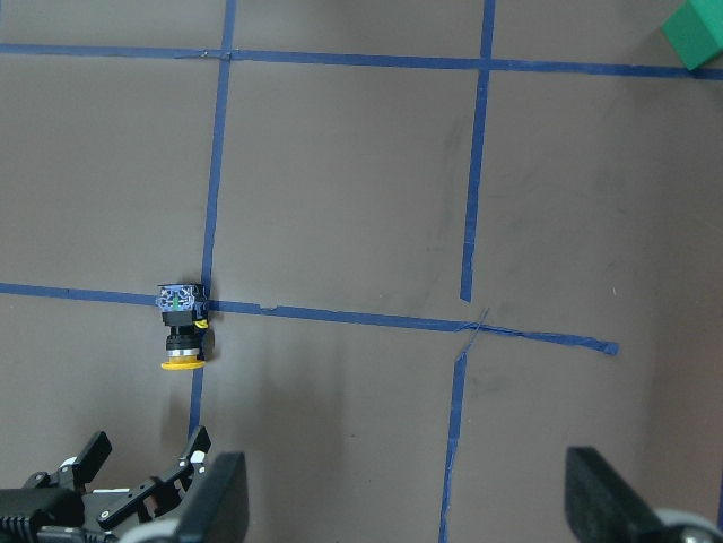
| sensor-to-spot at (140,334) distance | 0.50 meters |
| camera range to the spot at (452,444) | 0.48 meters |
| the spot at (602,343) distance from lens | 0.46 meters |
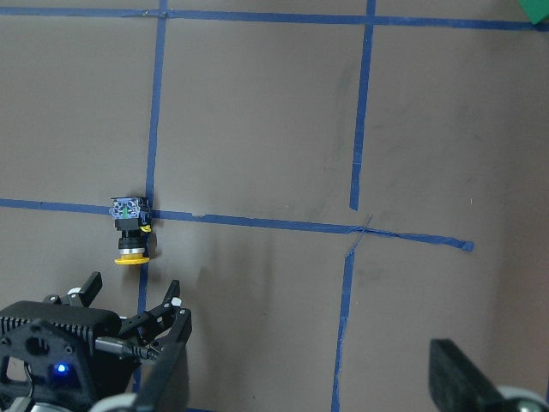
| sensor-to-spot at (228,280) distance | 0.47 meters |
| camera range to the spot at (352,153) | 0.45 meters |
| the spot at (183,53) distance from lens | 0.47 meters |
